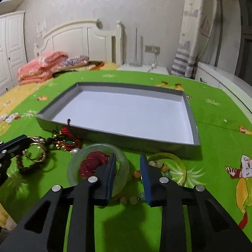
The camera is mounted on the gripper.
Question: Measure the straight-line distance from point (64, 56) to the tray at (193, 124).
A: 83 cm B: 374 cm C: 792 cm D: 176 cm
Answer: D

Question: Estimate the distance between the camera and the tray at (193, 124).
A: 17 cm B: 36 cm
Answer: A

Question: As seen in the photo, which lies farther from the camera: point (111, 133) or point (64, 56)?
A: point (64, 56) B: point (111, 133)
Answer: A

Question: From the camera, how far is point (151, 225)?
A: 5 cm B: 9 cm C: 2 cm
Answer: B

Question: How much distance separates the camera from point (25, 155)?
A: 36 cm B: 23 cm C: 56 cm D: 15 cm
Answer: D

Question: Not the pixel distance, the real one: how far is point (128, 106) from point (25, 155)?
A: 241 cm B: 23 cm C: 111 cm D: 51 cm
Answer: B

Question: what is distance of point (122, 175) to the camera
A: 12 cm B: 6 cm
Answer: A

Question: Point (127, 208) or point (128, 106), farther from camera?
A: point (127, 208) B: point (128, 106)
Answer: B

